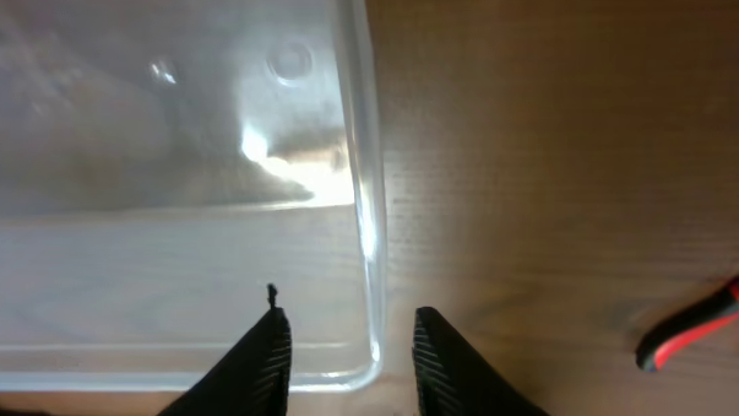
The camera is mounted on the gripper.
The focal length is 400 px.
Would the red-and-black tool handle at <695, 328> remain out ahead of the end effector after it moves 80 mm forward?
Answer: yes
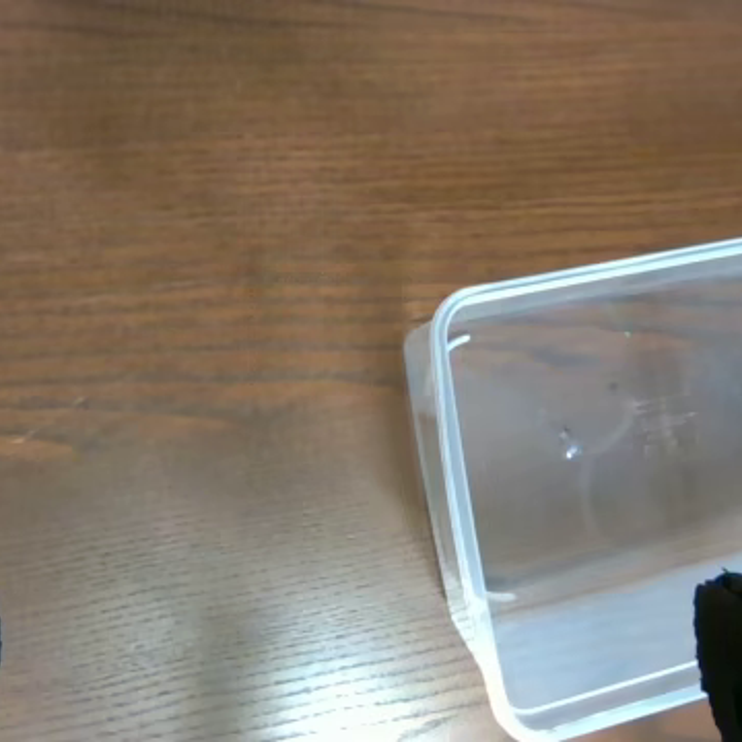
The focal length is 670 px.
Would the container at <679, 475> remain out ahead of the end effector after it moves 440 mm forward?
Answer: no
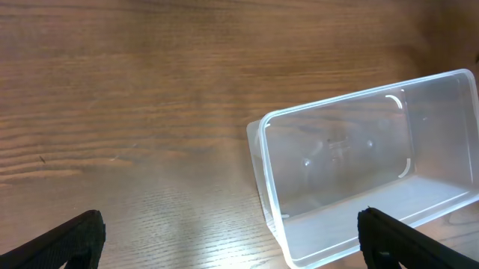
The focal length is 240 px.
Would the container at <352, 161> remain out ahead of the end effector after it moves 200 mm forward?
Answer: yes
